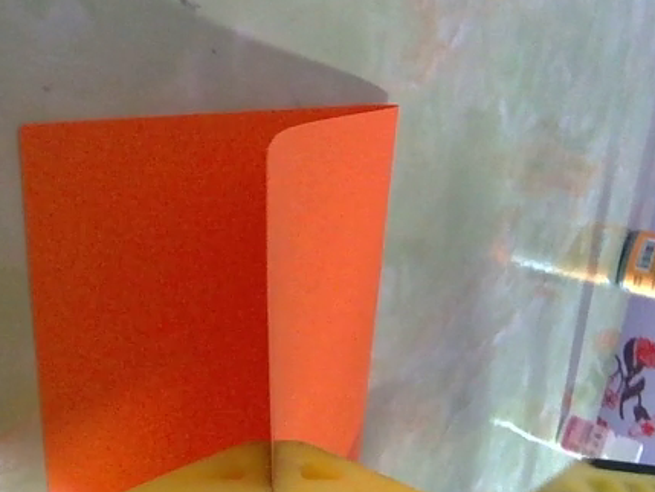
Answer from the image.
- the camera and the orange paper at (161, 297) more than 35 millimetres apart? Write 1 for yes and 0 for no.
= 1
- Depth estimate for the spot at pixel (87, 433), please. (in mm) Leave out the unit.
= 92
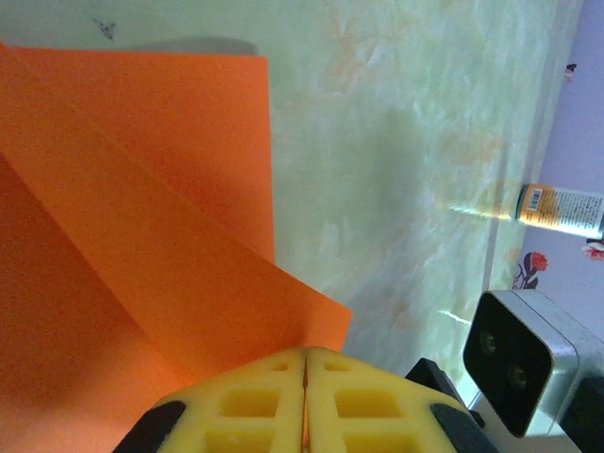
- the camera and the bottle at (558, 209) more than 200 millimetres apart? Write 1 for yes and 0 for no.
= 1
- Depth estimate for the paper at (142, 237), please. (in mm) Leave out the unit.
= 82
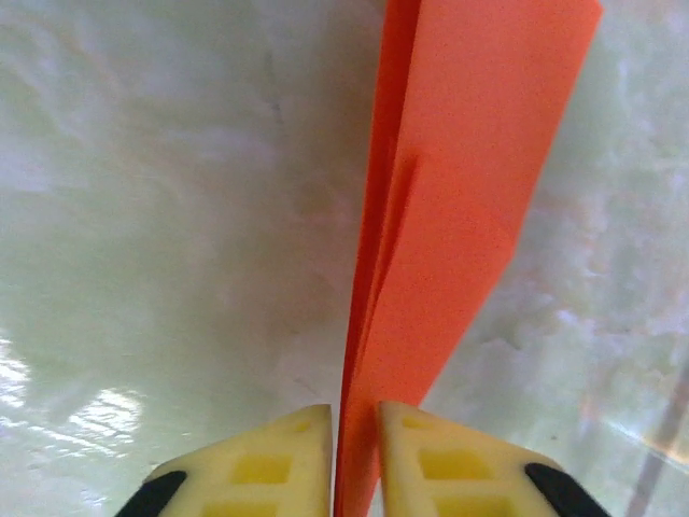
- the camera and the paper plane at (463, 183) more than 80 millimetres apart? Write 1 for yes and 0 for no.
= 1
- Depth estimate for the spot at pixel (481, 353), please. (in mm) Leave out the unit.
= 173
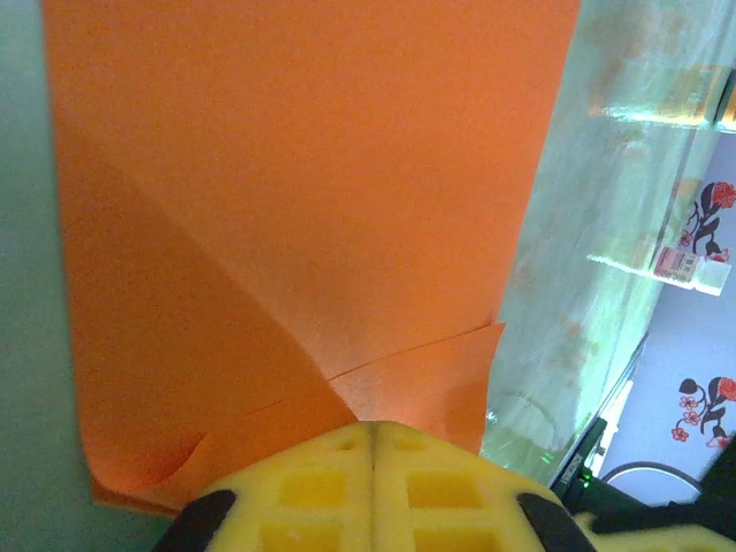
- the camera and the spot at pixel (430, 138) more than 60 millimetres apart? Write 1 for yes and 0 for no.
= 1
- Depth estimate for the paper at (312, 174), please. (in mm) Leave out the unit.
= 62
